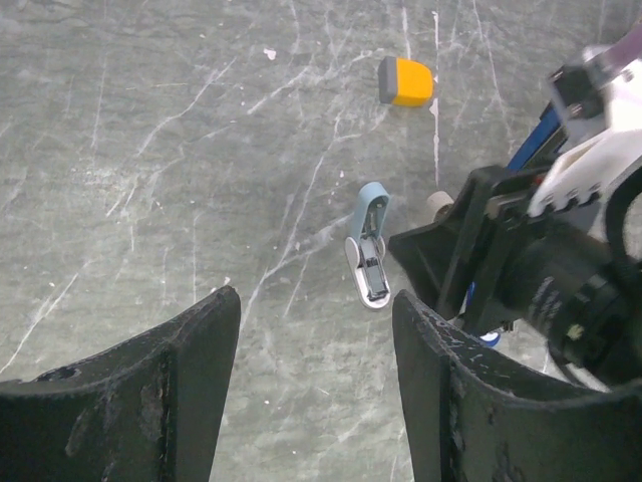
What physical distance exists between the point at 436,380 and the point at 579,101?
0.517 ft

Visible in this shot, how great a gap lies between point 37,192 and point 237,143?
6.29 inches

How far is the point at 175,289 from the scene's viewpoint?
0.345 metres

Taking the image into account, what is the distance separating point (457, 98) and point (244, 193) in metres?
0.260

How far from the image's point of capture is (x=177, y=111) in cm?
37.9

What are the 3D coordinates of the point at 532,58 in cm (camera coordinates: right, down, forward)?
(25.6, -22.0, 51.5)

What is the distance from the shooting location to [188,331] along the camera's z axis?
10.0cm

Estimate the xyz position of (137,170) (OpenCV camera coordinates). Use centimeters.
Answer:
(-15.0, -5.8, 35.8)

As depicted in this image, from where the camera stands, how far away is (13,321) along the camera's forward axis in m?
0.310

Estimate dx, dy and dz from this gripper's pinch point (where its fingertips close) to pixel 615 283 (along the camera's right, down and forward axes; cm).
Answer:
(13.1, 0.0, 3.5)

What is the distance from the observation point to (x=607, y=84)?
0.176 meters

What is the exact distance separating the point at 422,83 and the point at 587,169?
271 millimetres

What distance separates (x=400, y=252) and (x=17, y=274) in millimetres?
278

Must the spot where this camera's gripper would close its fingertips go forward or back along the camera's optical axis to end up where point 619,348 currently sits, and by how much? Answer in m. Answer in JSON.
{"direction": "forward", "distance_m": 0.027}

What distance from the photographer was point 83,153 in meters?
0.350

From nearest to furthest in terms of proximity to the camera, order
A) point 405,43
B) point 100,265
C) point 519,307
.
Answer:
1. point 519,307
2. point 100,265
3. point 405,43

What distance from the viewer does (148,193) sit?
356 millimetres

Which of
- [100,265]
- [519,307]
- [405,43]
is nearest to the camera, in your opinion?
[519,307]

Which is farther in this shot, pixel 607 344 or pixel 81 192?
pixel 81 192

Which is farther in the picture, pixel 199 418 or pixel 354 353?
pixel 354 353

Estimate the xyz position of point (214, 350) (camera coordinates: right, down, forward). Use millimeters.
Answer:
(-29, 29, 117)

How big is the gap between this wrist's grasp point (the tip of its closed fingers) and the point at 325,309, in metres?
0.228

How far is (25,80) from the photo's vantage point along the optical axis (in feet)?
1.150

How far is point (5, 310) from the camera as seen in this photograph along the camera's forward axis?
0.310m

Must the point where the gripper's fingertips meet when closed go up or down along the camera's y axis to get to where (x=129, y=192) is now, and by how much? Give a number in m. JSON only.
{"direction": "up", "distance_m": 0.058}

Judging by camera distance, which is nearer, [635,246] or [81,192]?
[81,192]

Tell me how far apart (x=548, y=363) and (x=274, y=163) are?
1.084 ft
